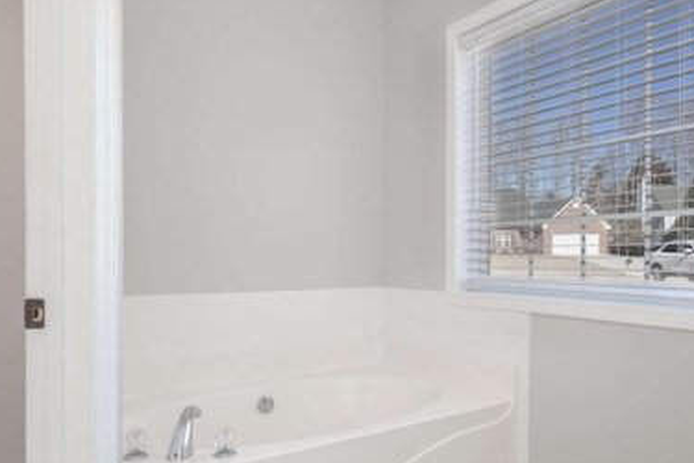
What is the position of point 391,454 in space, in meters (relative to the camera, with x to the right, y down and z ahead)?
(0.16, 0.78, 1.87)

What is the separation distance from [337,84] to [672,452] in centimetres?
227

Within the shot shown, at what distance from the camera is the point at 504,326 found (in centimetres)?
228

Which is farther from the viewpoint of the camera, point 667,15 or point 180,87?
point 180,87

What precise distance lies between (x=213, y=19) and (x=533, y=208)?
1.64 metres

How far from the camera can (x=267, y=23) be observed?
279 cm

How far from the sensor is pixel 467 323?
2479 millimetres

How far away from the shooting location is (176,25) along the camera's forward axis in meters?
2.58

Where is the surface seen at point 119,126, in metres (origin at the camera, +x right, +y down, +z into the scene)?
(-0.48, -0.22, 1.31)

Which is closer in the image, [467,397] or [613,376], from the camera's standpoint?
[613,376]

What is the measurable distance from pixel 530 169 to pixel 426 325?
3.04 ft

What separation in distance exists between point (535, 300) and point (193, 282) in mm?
1488

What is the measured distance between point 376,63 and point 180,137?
1164mm

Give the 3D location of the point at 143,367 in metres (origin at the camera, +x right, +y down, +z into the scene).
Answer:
(-0.84, 0.58, 2.41)

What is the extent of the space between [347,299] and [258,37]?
1328mm

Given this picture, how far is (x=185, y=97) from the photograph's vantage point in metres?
2.57

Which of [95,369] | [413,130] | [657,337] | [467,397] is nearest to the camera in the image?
[95,369]

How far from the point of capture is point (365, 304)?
299 cm

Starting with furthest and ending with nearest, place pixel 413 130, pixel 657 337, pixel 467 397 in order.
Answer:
pixel 413 130, pixel 467 397, pixel 657 337

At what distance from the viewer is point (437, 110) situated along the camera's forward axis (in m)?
2.76

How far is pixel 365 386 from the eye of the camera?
8.77ft

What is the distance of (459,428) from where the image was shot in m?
2.04

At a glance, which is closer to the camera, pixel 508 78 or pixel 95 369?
pixel 95 369
